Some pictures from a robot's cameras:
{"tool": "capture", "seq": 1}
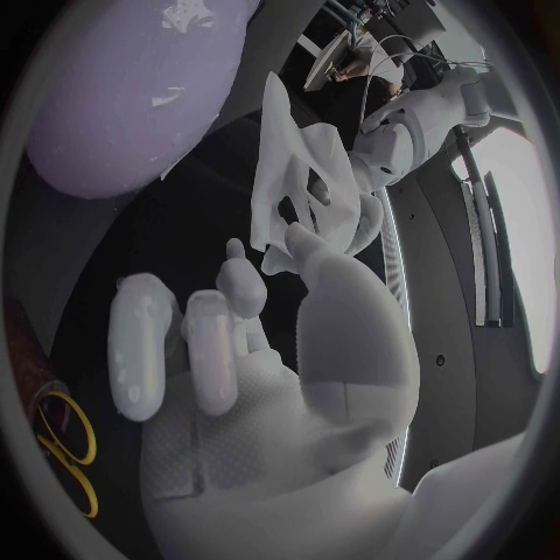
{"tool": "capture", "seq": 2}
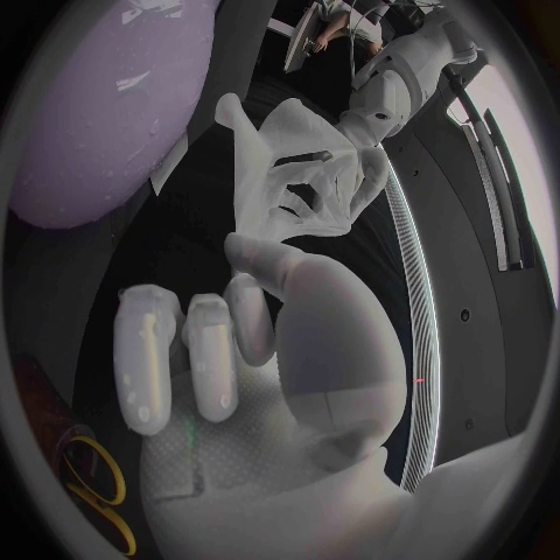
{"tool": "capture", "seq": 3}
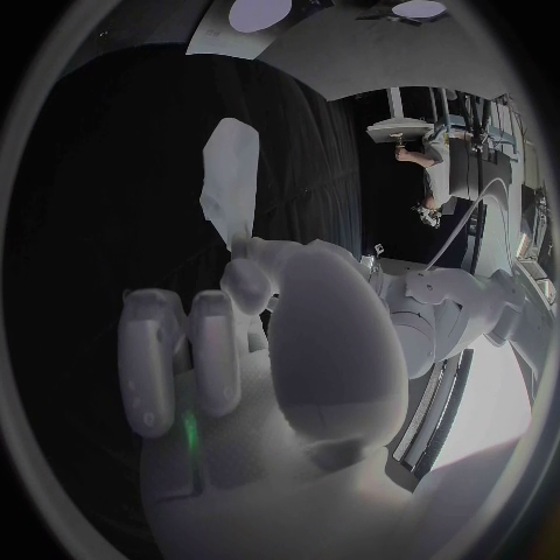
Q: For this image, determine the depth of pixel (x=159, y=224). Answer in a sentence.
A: The camera sees pixel (x=159, y=224) at a depth of 14.3 in.
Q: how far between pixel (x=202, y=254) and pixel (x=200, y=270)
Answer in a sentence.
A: The segment joining pixel (x=202, y=254) and pixel (x=200, y=270) has a length of 1.6 in.
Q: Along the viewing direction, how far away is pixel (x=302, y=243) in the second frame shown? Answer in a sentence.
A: The depth of pixel (x=302, y=243) in the second frame shown is 27.2 in.
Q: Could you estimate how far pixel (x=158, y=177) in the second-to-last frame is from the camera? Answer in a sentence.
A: From the look of it, pixel (x=158, y=177) in the second-to-last frame is 9.0 in from the camera.
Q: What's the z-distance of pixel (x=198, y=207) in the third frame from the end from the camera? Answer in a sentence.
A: Measured from the camera, pixel (x=198, y=207) in the third frame from the end is 22.9 in away.
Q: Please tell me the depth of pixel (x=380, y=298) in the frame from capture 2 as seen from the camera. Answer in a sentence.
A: The camera is separated from pixel (x=380, y=298) in the frame from capture 2 by 33.0 in.
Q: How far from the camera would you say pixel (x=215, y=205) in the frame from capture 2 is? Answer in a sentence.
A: The image puts pixel (x=215, y=205) in the frame from capture 2 at a depth of 24.5 in.
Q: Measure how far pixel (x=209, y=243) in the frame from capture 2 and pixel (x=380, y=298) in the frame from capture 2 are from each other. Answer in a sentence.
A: Between pixel (x=209, y=243) in the frame from capture 2 and pixel (x=380, y=298) in the frame from capture 2, the distance is 37.9 in.
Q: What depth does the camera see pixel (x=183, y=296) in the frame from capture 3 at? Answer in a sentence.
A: The camera is separated from pixel (x=183, y=296) in the frame from capture 3 by 18.0 in.
